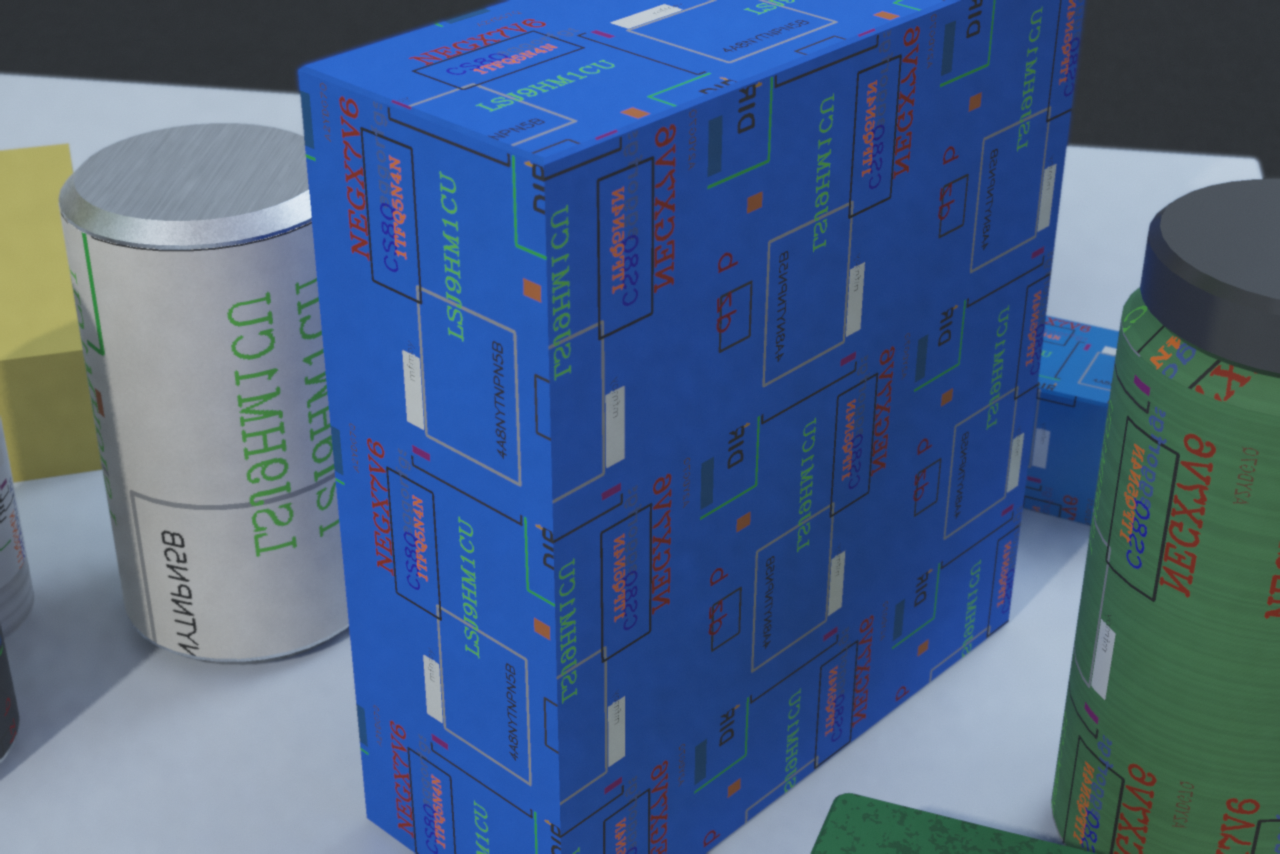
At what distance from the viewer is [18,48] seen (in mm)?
2909

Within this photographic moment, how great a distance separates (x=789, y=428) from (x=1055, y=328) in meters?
0.193

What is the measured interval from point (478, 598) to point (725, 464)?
55 millimetres

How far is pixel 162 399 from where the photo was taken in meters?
0.443

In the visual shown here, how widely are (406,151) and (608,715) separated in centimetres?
11.9

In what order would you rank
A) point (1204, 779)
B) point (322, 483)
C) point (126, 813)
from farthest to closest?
point (322, 483) → point (126, 813) → point (1204, 779)

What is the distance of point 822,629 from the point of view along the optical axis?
0.430 meters

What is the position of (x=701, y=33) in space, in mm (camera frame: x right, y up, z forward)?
(12, 74, 361)

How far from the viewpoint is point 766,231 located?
360 mm

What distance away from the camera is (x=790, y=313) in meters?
0.376

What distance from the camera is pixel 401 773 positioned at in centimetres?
41.7

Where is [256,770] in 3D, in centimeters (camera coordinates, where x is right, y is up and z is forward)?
(-9.0, -8.0, 45.1)

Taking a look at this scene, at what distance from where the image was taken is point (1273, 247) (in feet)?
1.158

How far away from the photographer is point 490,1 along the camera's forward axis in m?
3.105

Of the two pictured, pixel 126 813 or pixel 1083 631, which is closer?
pixel 1083 631

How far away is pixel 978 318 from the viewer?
43.2 cm

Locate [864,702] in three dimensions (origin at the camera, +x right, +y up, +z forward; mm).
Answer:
(53, -65, 457)

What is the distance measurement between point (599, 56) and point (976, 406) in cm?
14.2

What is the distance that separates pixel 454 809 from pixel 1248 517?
0.565 ft

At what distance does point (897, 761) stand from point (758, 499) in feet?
0.320

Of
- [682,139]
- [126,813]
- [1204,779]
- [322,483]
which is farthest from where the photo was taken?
[322,483]

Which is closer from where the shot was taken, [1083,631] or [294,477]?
[1083,631]
